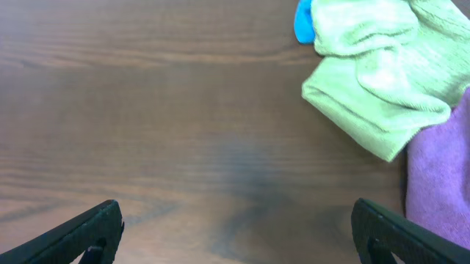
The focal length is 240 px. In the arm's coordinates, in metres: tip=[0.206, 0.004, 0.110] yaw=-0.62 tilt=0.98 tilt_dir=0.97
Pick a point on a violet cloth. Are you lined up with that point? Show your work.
Violet cloth: pixel (440, 182)
Where the gripper would land if lowered vertically: (236, 249)
Gap right in the image: about 0.166 m
Gap up in the image: about 0.046 m
Image right, in the arm's axes = (cos(yaw), sin(yaw)) = (cos(-0.62), sin(-0.62)) = (0.814, -0.581)
Image up, in the arm's axes = (-sin(yaw), cos(yaw)) = (0.581, 0.814)
Move = gap right * image right + gap up * image up = 0.166 * (0.814, -0.581) + 0.046 * (0.581, 0.814) = (0.162, -0.059) m
Goal = tip + move = (0.206, 0.004) + (0.162, -0.059) = (0.368, -0.055) m
Distance to move = sqrt(0.162^2 + (-0.059)^2) = 0.172 m
Lined up (within 0.02 m)? 0.172 >= 0.02, so no
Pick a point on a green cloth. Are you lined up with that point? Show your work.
Green cloth: pixel (382, 87)
Where the gripper would land if lowered vertically: (236, 249)
Gap right in the image: about 0.153 m
Gap up in the image: about 0.150 m
Image right, in the arm's axes = (cos(yaw), sin(yaw)) = (cos(-0.62), sin(-0.62)) = (0.814, -0.581)
Image up, in the arm's axes = (-sin(yaw), cos(yaw)) = (0.581, 0.814)
Move = gap right * image right + gap up * image up = 0.153 * (0.814, -0.581) + 0.150 * (0.581, 0.814) = (0.212, 0.033) m
Goal = tip + move = (0.206, 0.004) + (0.212, 0.033) = (0.418, 0.037) m
Distance to move = sqrt(0.212^2 + 0.033^2) = 0.215 m
Lined up (within 0.02 m)? 0.215 >= 0.02, so no
